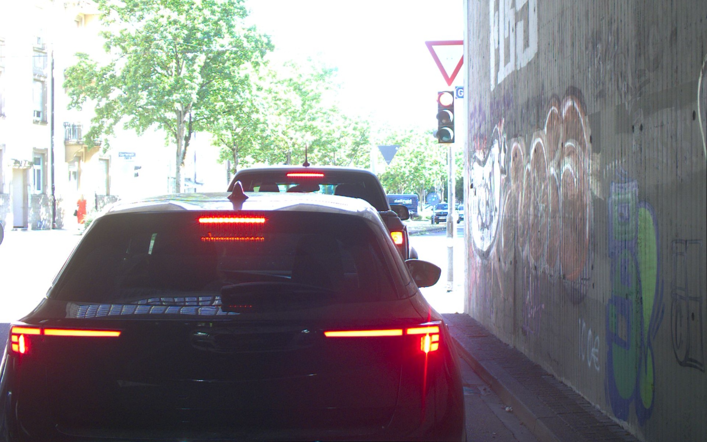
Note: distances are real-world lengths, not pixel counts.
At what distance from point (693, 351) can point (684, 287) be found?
1.30ft

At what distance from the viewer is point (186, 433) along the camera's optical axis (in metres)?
4.26

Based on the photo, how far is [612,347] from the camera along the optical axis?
8310mm

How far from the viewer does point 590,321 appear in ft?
29.7

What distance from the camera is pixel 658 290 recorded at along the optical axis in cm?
713

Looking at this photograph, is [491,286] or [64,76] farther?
[64,76]

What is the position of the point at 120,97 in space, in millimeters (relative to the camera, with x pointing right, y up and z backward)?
(-10135, 5183, -55476)

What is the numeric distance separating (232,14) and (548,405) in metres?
48.0

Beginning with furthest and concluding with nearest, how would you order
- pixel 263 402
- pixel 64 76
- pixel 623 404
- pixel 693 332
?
pixel 64 76, pixel 623 404, pixel 693 332, pixel 263 402

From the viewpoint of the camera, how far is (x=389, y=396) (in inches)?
173

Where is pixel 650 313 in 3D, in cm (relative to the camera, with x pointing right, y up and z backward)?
(172, -55, -726)

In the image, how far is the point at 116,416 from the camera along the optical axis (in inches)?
169

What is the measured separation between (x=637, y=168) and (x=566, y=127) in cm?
236

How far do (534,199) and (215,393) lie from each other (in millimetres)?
7474

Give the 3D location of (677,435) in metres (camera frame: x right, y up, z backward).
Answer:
(1.73, -1.15, -6.70)

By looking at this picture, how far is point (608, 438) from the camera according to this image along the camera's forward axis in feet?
25.1

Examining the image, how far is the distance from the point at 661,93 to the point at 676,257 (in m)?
0.95

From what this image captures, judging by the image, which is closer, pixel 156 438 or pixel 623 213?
pixel 156 438

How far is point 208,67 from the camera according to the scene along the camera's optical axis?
53892mm

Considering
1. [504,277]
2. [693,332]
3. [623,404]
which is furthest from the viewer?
[504,277]

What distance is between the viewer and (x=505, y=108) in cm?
1330

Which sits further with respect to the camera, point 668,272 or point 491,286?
point 491,286

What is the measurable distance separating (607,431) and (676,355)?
1.21m
